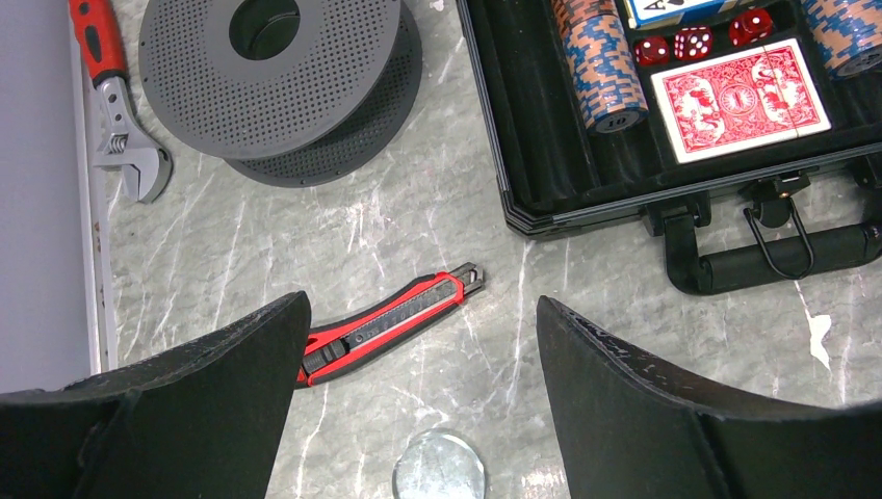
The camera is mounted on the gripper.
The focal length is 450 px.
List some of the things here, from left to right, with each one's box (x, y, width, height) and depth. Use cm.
1. red adjustable wrench: [69, 0, 104, 203], 37.3 cm
2. gray plastic spool: [139, 0, 283, 187], 29.8 cm
3. red black utility knife: [297, 263, 187, 125], 31.5 cm
4. black poker case: [458, 0, 424, 295], 31.0 cm
5. poker chip: [557, 9, 91, 124], 28.1 cm
6. red die: [634, 36, 36, 29], 30.2 cm
7. red playing card deck: [652, 38, 178, 125], 28.3 cm
8. red die: [674, 26, 38, 34], 29.8 cm
9. red die: [729, 8, 46, 39], 29.4 cm

